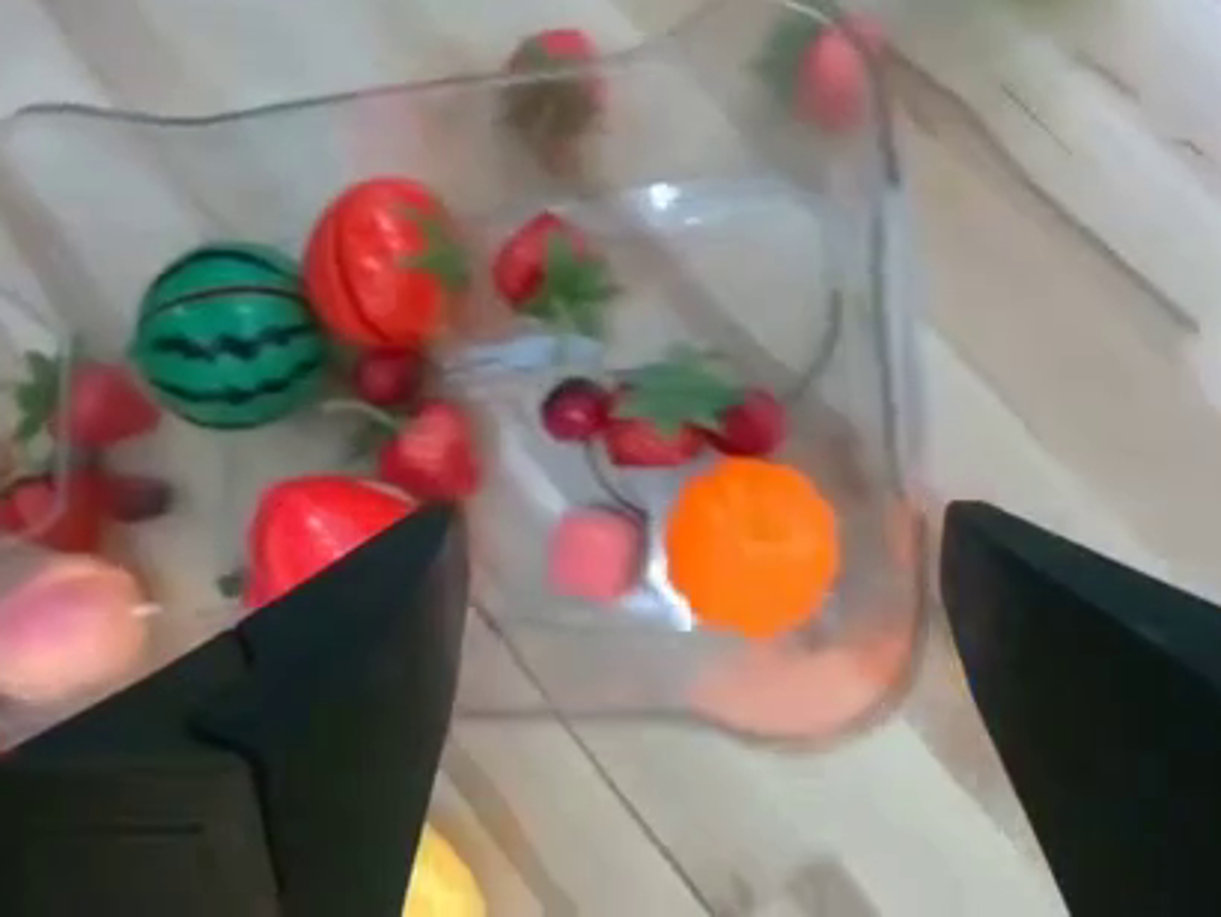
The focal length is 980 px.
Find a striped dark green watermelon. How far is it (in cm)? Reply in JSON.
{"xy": [230, 349], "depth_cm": 29.8}
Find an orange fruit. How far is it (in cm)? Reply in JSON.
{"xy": [751, 543], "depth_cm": 27.5}
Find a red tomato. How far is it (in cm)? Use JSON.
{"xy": [382, 248], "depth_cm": 29.5}
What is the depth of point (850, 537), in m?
0.307
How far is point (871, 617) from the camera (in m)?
0.303
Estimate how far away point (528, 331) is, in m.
0.338
